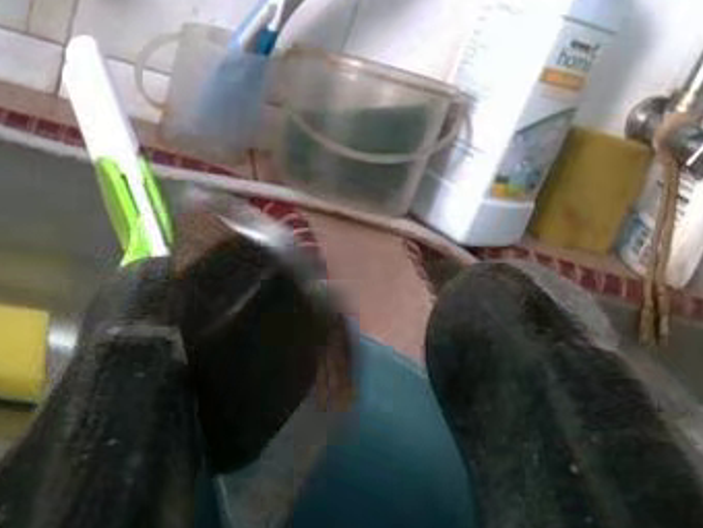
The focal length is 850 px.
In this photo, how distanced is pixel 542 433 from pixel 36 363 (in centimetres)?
48.8

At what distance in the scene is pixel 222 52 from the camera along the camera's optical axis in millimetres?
526

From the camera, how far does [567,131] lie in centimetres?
58.6

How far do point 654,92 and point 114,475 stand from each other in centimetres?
66.7

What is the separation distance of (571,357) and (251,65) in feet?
1.584

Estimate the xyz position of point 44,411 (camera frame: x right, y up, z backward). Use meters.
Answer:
(-0.026, -0.012, -0.068)

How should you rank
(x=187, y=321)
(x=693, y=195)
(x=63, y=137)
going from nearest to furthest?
(x=187, y=321), (x=63, y=137), (x=693, y=195)

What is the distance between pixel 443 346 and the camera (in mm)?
98

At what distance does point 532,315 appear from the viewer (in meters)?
0.086

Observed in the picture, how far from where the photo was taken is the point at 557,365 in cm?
7.6

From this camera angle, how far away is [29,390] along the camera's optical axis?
0.497 meters

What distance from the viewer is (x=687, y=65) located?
657mm

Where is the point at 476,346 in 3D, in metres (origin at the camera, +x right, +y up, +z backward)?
(0.013, -0.009, -0.091)

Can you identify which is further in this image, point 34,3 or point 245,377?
point 34,3

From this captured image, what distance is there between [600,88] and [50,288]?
43.2 centimetres

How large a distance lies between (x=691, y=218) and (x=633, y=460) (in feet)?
2.036

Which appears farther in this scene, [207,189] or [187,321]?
[207,189]

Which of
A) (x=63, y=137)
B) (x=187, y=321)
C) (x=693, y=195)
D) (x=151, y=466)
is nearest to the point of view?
(x=151, y=466)

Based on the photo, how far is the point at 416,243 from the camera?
552 mm

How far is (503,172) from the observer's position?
0.559m

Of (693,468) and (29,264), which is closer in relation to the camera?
(693,468)

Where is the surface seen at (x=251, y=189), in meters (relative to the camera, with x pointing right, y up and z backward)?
(-0.064, 0.048, -0.524)
